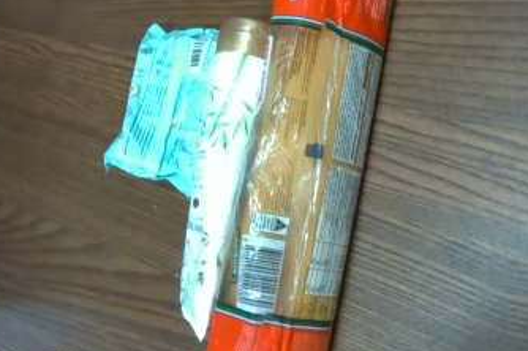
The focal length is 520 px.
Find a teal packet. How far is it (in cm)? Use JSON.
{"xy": [152, 150], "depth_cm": 37.8}
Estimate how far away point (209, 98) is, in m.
0.344
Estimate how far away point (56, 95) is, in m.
0.479
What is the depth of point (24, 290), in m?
0.462
